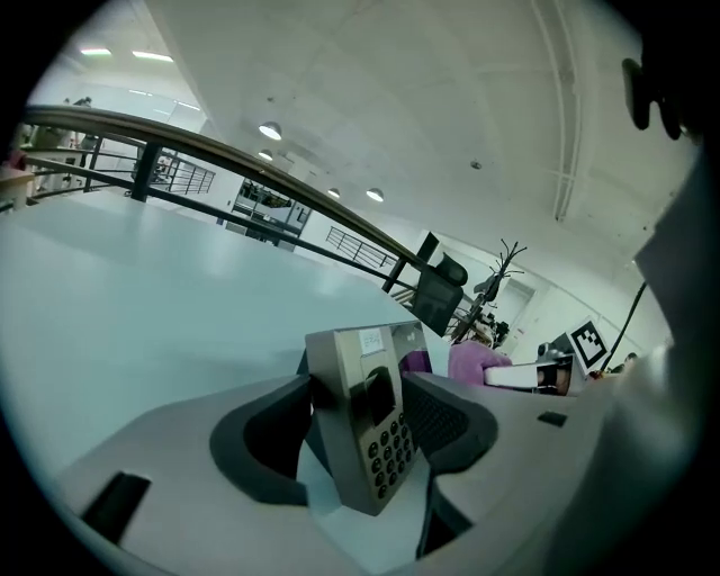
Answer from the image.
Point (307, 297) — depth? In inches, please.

approximately 14.5 in

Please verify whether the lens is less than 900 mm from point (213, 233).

yes

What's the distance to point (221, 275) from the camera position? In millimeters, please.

approximately 258 mm

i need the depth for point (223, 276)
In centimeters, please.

approximately 25.9 cm

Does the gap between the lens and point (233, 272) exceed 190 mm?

yes

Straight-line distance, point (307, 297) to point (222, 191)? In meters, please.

approximately 6.824 m

